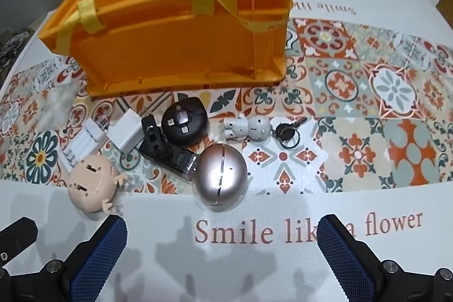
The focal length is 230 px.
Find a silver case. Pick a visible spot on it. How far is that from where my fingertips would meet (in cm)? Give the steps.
Where the fingertips would meet: at (222, 215), depth ≈ 12.9 cm
Silver case: at (221, 176), depth ≈ 22.3 cm
Ahead = object depth - fingertip depth = 22.3 - 12.9 = 9.4 cm
Right of the fingertips ≈ 0.0 cm
Down from the fingertips ≈ -1.2 cm
Total distance = √(ahead² + right² + down²) = √(9.4² + 0.0² + (-1.2)²) = 9.5 cm
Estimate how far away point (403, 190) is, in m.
0.21
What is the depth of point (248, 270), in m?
0.21
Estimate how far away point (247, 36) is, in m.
0.22
